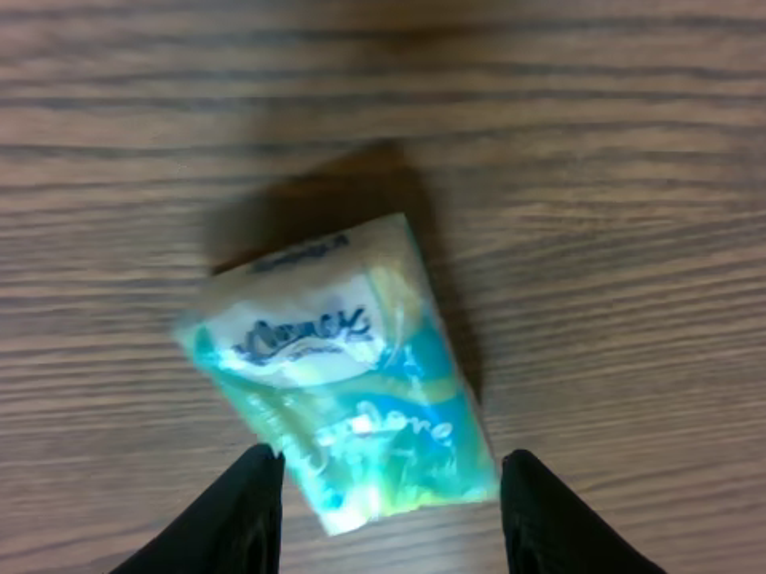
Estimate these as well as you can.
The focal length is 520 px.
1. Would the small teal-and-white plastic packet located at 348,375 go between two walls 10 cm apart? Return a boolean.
true
